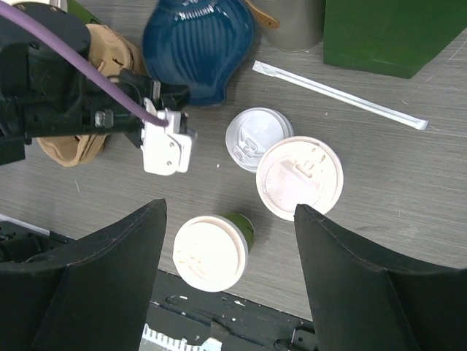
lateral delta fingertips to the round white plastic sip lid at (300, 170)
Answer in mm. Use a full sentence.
The arm's lateral step to align the jaws with the round white plastic sip lid at (300, 170) is 70 mm to the right.
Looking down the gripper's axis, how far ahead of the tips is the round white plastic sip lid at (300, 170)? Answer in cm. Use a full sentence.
The forward offset of the round white plastic sip lid at (300, 170) from the gripper's fingertips along the approach axis is 10.9 cm.
